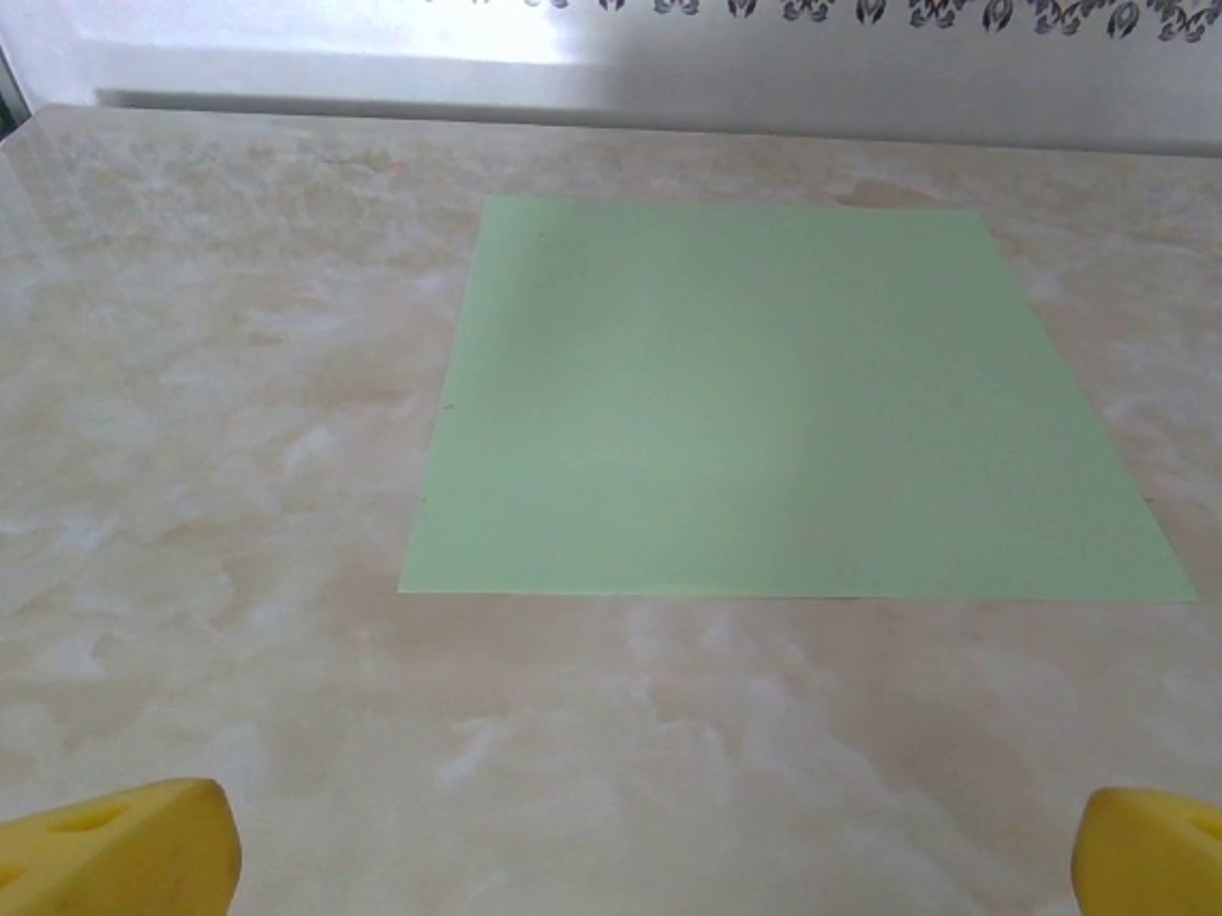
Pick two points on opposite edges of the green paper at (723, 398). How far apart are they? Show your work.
Real size ≈ 19.7 cm
Opposite edges: (444, 395), (1086, 404)
Size in pixels = √((1086 − 444)² + (404 − 395)²) = 642 px
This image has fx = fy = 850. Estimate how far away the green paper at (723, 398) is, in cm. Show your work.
Distance = focal length × real size / size in pixels = 850 × 19.7 / 642 = 26.1 cm
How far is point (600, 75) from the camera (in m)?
0.404
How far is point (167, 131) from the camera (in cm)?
36.2
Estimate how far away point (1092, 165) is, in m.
0.378
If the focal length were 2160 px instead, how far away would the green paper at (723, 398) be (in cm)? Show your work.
Distance = focal length × real size / size in pixels = 2160 × 19.7 / 642 = 66.3 cm
